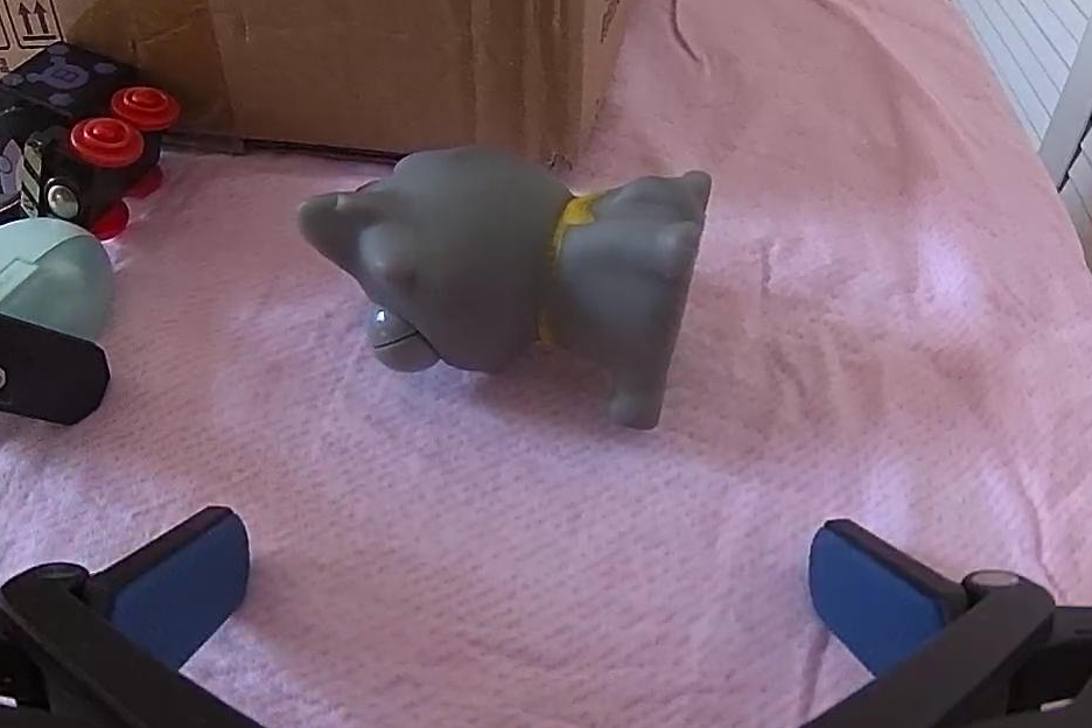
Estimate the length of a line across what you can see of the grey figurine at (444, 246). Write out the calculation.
True size: about 7.3 cm
Endpoints: (298, 212), (686, 304)
Size in the image = sqrt((686 - 298)^2 + (304 - 212)^2) = 399 px
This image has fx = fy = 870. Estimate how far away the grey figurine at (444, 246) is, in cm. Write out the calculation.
Distance from the camera = focal length * true size / size in the image = 870 * 7.3 / 399 = 15.9 cm
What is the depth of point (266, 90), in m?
0.221
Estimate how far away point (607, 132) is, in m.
0.246
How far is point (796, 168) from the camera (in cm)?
23.8
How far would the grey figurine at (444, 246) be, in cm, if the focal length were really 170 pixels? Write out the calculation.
Distance from the camera = focal length * true size / size in the image = 170 * 7.3 / 399 = 3.1 cm
